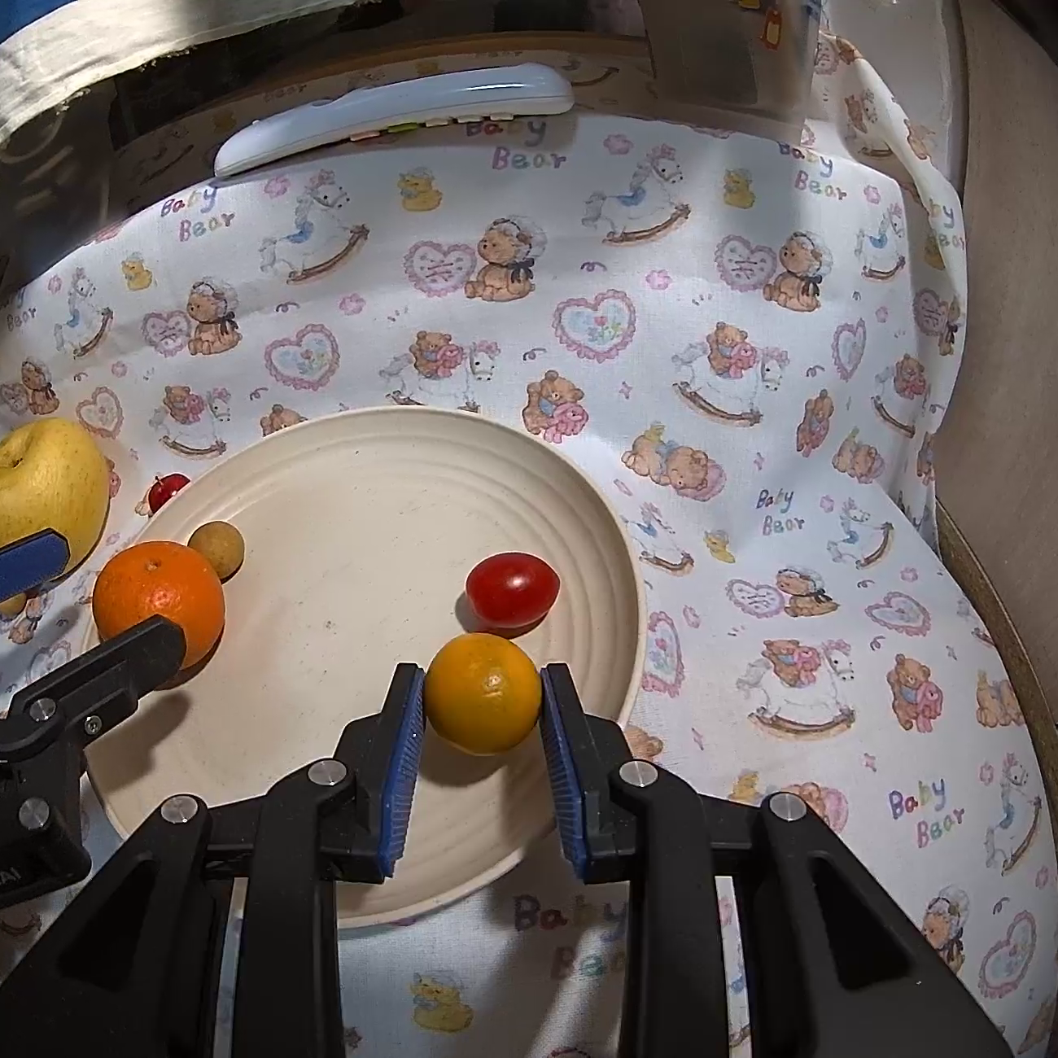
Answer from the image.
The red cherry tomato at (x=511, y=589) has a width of 3 centimetres.
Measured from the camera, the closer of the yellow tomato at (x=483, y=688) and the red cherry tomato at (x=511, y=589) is the yellow tomato.
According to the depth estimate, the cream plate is 19 centimetres from the camera.
